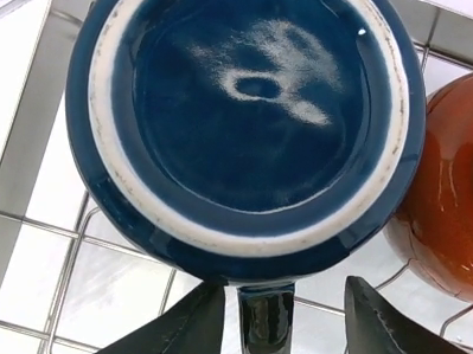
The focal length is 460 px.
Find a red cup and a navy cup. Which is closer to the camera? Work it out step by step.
Red cup: at (452, 218), depth ~ 13.7 cm
Navy cup: at (251, 101), depth ~ 11.6 cm
Compare the depths: 11.6 < 13.7
Closer: navy cup
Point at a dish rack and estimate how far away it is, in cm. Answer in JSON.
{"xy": [29, 147], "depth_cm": 18.3}
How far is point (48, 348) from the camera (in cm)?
19.2
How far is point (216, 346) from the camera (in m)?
0.141
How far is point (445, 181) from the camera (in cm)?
13.6
